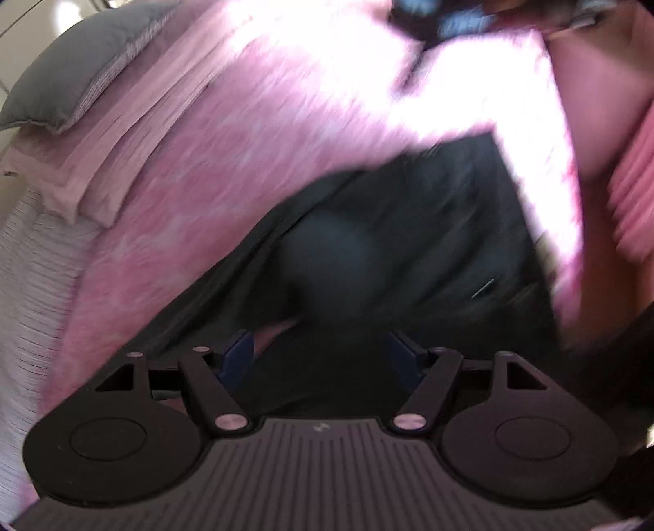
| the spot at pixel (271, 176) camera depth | 0.43 meters |
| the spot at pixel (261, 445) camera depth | 0.05 meters |
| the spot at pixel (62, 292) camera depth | 0.44 meters |
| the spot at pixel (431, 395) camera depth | 0.07 meters |
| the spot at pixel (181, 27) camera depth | 0.49 meters |
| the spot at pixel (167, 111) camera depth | 0.55 meters |
